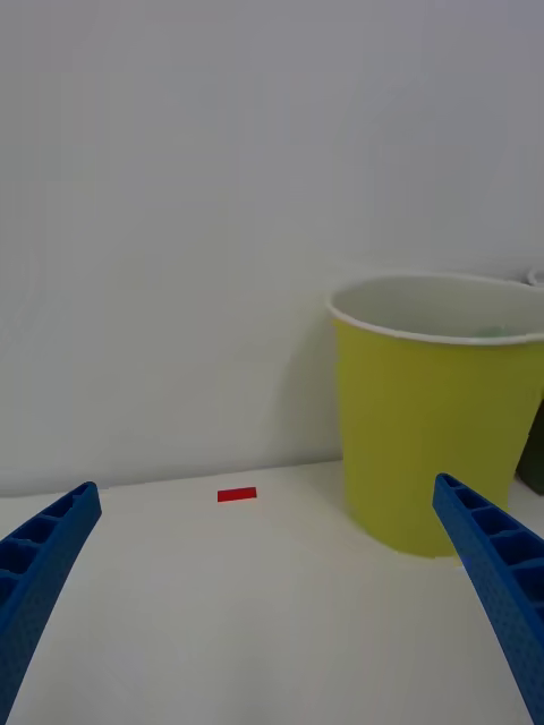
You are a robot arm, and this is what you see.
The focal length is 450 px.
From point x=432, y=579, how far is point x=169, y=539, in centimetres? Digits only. 25.9
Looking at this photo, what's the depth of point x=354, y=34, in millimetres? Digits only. 385
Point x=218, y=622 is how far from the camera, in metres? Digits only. 0.372
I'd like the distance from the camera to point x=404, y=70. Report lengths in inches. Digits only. 15.8
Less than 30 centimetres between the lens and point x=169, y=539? nope
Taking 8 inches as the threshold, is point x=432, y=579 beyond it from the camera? yep
